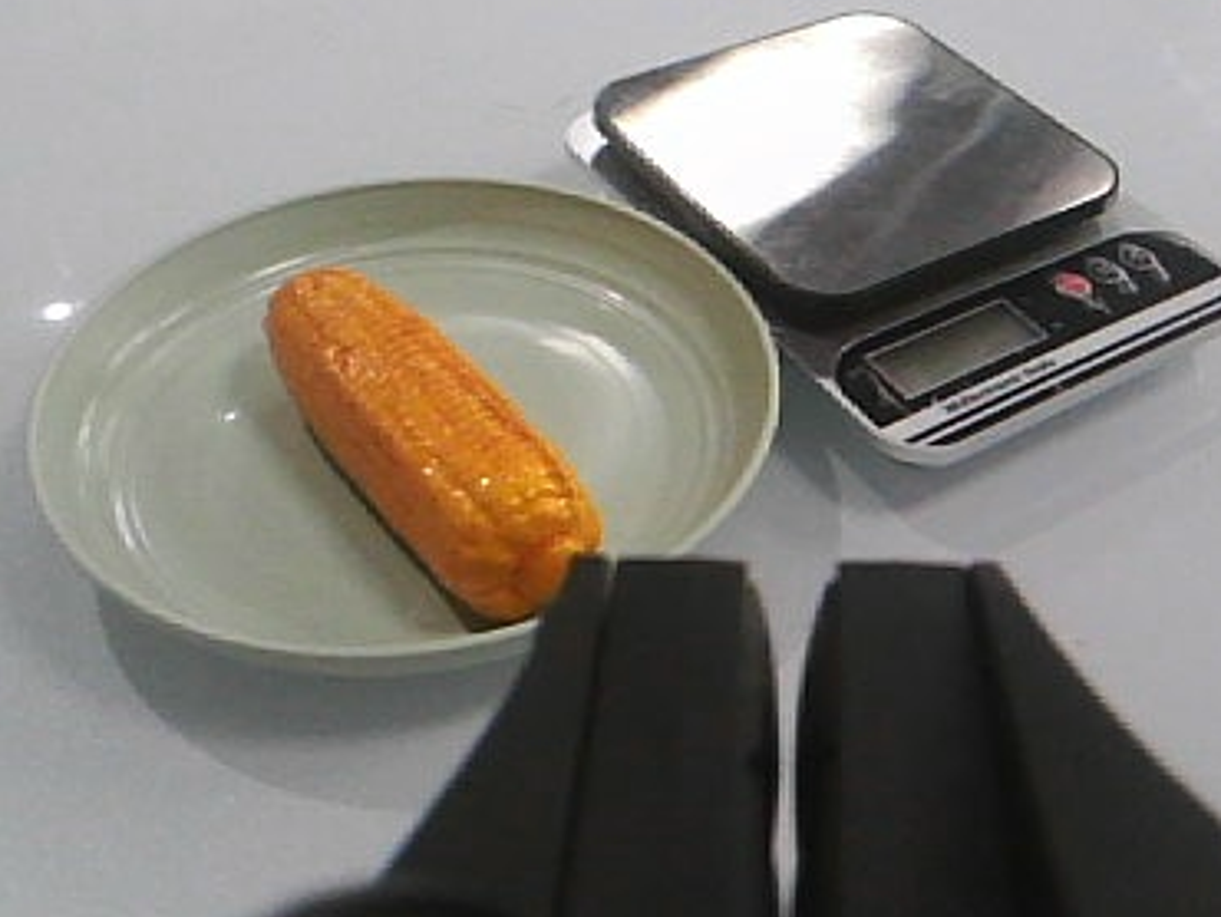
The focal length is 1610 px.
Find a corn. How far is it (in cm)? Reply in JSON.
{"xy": [476, 493], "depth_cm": 38.7}
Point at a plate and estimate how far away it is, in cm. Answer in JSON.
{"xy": [183, 483], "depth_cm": 43.3}
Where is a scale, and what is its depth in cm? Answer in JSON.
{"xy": [945, 255], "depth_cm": 48.9}
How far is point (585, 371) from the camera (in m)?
0.48
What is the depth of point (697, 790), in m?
0.09
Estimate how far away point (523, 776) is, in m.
0.09
